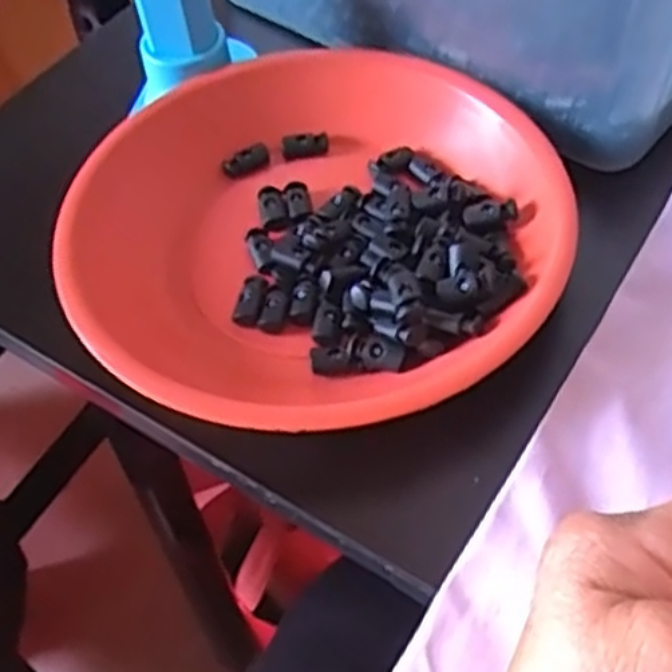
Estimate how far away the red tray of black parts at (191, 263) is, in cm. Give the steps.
Edge pixels: (51, 243), (577, 243)
Actual size ≈ 21.1 cm
Size in the image = 577 - 51 = 526 px
Focal length ≈ 910 px
Distance from the camera = focal length × actual size / size in the image = 910 × 21.1 / 526 = 36.5 cm
